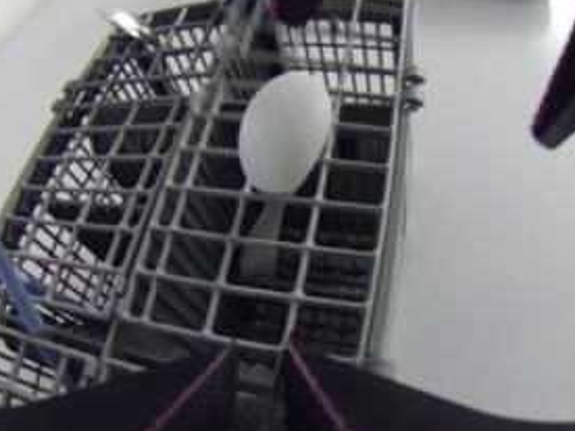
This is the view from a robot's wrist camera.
* **farthest of the surface at (92,65) and the surface at (523,155):** the surface at (523,155)
* **the surface at (76,109) to the surface at (34,417) straight line:** 0.165 metres
* **depth of the surface at (34,417):** 0.046 metres
* **sensor-to-surface at (496,78) distance:** 0.305 metres
* **estimated depth of the surface at (167,252):** 0.138 metres
